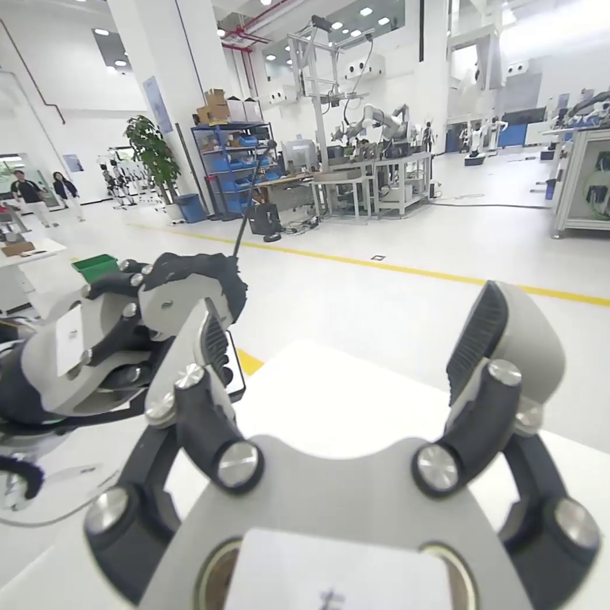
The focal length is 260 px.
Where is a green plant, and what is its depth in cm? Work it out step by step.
Position in the image: (144, 136)
Endpoints: (144, 164), (170, 150)
Size in pixels = sqrt((170 - 144)**2 + (164 - 150)**2) = 30 px
Actual size ~ 50.5 cm
Distance = focal length * actual size / size in pixels = 260 * 50.5 / 30 = 437.7 cm
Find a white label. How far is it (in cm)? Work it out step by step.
Position in the image: (282, 570)
Endpoints: (235, 569), (446, 569)
Size in pixels = 446 - 235 = 211 px
Actual size ~ 3.5 cm
Distance = focal length * actual size / size in pixels = 260 * 3.5 / 211 = 4.3 cm
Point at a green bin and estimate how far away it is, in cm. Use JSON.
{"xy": [87, 265], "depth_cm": 196.9}
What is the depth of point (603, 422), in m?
1.014
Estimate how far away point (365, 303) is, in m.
1.982
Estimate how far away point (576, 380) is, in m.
1.189
